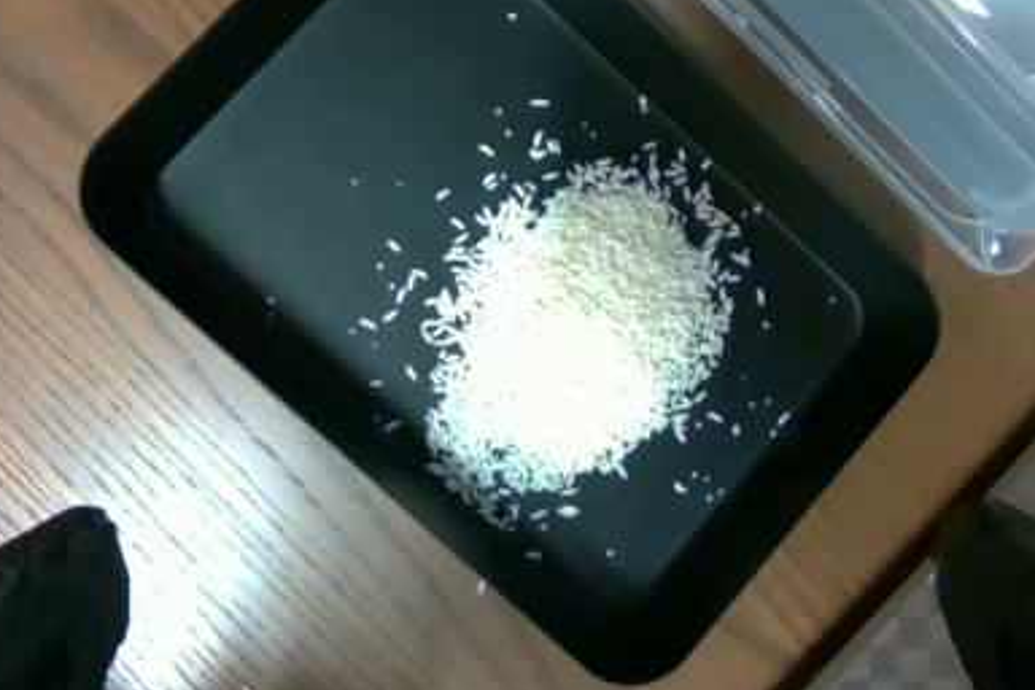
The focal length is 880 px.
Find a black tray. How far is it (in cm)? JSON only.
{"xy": [427, 20], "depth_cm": 34.8}
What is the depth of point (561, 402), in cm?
34.6
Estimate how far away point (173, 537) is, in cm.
33.1
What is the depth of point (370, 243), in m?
0.342
